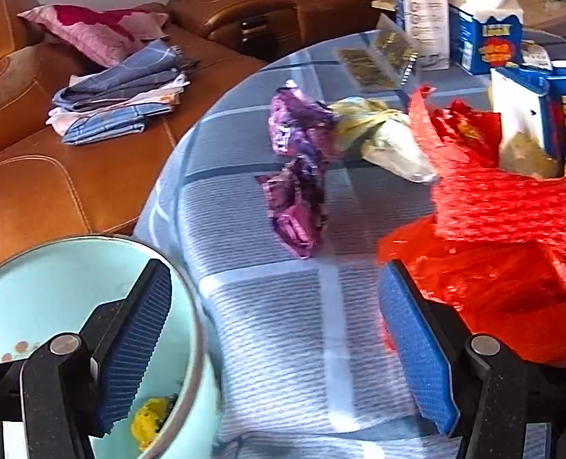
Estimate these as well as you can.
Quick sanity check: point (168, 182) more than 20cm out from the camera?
Yes.
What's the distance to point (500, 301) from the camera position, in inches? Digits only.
5.8
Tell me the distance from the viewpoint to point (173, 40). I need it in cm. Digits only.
160.3
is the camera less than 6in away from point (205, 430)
No.
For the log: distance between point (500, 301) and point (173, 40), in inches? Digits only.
70.4
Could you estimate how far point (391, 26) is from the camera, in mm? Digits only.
411
